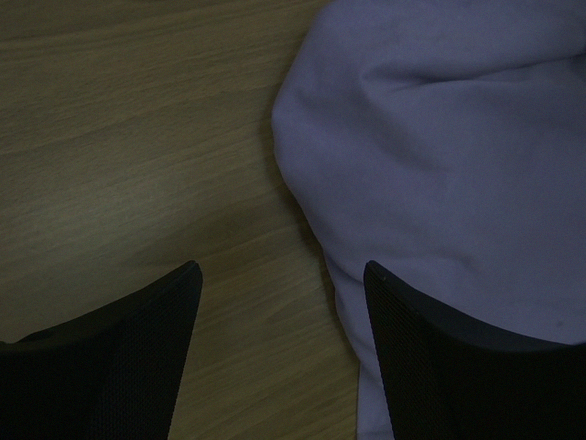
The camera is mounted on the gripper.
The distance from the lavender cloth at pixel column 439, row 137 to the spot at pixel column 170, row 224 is 7.0 inches.
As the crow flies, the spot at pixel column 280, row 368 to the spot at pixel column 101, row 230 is 5.6 inches.
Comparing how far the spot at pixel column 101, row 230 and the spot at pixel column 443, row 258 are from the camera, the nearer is the spot at pixel column 101, row 230.
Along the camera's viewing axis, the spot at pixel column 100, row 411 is 2.9 inches out.
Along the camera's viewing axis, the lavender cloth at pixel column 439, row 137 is 8.9 inches out.
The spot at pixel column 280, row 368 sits 9.4 inches from the camera.
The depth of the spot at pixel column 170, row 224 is 8.7 inches.
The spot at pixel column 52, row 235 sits 8.0 inches from the camera.
